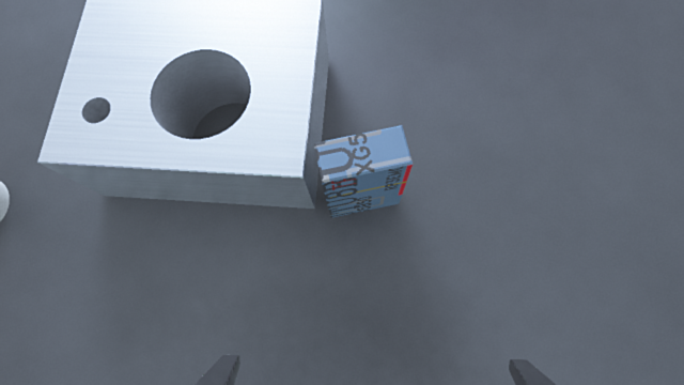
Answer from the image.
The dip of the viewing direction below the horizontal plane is 73°.
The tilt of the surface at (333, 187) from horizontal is 90°.
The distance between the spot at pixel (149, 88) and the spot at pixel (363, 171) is 10.3cm.
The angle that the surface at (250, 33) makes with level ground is 0°.
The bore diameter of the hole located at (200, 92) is 4.4cm.
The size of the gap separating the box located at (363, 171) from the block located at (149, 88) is 0.4cm.
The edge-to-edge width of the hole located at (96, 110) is 1.3cm.
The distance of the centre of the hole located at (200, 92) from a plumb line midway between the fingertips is 12.9cm.
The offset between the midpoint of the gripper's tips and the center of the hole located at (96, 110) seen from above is 15.3cm.
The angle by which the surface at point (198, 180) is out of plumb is 0°.
